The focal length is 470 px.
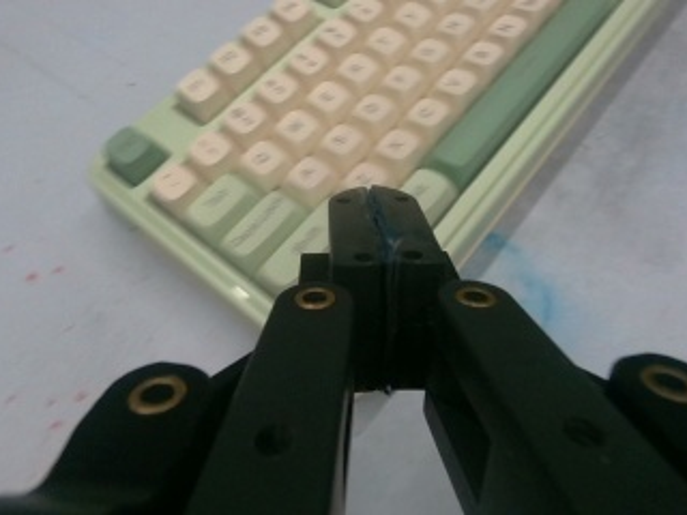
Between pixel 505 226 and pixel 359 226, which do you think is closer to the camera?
pixel 359 226

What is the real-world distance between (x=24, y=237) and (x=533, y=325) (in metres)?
0.23

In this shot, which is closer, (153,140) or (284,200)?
(284,200)

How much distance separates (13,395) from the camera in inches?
6.96

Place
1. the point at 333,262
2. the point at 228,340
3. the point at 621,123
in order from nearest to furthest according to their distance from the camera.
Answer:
the point at 333,262
the point at 228,340
the point at 621,123

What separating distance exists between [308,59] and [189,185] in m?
0.07

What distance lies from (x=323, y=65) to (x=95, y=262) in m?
0.13

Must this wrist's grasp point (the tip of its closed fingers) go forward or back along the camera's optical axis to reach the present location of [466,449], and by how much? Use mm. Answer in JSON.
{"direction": "back", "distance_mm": 34}

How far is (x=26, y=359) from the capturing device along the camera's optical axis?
184 millimetres

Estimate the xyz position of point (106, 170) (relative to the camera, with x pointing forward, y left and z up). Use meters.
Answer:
(0.186, 0.095, 0.035)

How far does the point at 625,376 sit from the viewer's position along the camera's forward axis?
64 millimetres

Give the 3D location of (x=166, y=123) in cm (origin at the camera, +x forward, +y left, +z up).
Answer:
(19.4, 7.4, 5.6)

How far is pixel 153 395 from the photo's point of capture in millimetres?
63

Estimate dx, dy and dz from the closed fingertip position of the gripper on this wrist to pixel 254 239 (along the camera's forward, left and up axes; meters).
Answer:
(0.051, 0.035, 0.002)

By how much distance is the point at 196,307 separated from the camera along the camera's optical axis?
185 mm

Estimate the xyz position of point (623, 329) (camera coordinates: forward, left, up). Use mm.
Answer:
(156, -95, -24)

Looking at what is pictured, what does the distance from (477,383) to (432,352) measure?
23 mm

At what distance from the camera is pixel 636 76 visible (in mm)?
207

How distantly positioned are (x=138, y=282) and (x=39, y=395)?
5.5 cm

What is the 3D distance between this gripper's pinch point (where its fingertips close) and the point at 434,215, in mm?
59

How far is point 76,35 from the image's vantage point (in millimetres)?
289

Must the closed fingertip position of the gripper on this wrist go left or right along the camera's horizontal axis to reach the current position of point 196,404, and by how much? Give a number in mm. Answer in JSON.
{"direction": "left", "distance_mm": 24}

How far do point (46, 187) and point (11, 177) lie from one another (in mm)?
25

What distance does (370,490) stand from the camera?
0.14 metres

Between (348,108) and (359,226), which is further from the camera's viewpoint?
(348,108)

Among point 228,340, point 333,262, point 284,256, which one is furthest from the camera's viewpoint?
point 228,340

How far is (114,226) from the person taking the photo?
21.1 cm
